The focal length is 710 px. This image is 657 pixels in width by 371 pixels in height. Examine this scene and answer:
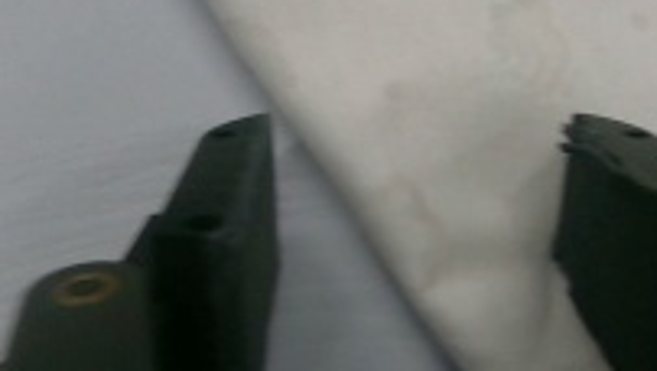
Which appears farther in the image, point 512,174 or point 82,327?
point 512,174

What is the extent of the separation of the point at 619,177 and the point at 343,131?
39 millimetres

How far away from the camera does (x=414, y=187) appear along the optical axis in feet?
0.33

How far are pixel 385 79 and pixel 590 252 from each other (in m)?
0.04

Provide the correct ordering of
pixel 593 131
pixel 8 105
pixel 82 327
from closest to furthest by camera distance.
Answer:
pixel 82 327, pixel 593 131, pixel 8 105

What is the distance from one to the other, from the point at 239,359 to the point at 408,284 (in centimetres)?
3.2

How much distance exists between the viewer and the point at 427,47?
0.11 metres

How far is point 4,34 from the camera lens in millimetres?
119

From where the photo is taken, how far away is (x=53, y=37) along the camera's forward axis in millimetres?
118

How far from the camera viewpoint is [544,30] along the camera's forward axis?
0.11 metres

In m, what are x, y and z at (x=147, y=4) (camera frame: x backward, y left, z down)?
(-0.119, 0.029, -0.029)

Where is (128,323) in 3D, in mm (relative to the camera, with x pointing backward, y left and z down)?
(-66, 18, 13)

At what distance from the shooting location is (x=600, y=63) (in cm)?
10.8

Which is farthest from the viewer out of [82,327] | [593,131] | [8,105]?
[8,105]

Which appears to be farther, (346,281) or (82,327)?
(346,281)

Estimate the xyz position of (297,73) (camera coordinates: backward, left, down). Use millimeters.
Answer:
(-106, 4, -16)

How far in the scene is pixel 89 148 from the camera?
0.369 ft

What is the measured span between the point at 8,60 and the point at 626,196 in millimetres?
95

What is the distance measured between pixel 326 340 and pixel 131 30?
0.06 meters

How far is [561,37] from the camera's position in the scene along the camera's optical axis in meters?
0.11

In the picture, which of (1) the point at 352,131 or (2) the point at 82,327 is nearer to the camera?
(2) the point at 82,327

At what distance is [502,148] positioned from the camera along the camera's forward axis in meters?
0.10
